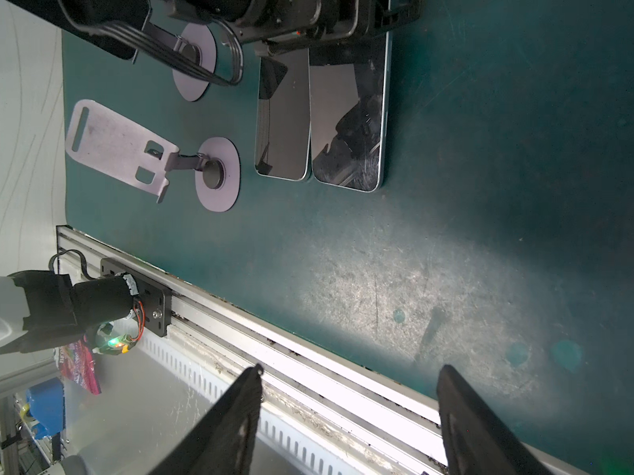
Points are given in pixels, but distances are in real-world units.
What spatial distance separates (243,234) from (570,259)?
0.973ft

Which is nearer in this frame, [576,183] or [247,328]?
[576,183]

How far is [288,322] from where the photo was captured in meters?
0.29

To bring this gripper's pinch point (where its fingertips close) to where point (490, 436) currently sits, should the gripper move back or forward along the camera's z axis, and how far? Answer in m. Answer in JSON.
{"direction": "back", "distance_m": 0.035}

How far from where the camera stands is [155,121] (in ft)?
1.33

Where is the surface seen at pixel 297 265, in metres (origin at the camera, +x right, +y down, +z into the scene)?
(-0.017, 0.026, 0.279)

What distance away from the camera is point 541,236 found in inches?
6.23

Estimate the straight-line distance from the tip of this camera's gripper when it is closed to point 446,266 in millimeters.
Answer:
136

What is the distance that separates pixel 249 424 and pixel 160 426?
0.49 m

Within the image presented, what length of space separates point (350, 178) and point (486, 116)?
109mm

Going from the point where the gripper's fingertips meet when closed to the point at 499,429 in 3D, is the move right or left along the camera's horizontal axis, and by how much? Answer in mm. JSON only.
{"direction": "right", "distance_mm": 34}

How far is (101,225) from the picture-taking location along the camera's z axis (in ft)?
1.75

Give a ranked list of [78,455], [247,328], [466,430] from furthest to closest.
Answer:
[78,455] > [247,328] > [466,430]

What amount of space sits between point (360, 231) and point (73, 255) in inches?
25.65

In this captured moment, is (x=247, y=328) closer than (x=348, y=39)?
No

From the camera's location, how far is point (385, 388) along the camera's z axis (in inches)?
9.22

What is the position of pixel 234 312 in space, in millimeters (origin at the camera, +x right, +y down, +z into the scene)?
(-97, 85, 341)

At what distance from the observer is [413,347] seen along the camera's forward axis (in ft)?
0.71

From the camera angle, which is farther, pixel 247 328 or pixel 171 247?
pixel 171 247

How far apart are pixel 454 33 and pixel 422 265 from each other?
0.531 feet

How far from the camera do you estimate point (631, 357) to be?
13.8cm

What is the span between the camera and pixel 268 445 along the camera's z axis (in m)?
0.33

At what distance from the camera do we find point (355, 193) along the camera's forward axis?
233 mm

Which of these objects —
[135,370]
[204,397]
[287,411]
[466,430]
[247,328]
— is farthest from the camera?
[135,370]

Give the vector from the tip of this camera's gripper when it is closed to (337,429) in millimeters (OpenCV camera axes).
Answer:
(11, 129, 172)

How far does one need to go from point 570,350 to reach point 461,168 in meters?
0.13

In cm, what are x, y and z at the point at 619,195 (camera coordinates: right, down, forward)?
(17.7, -2.3, 13.4)
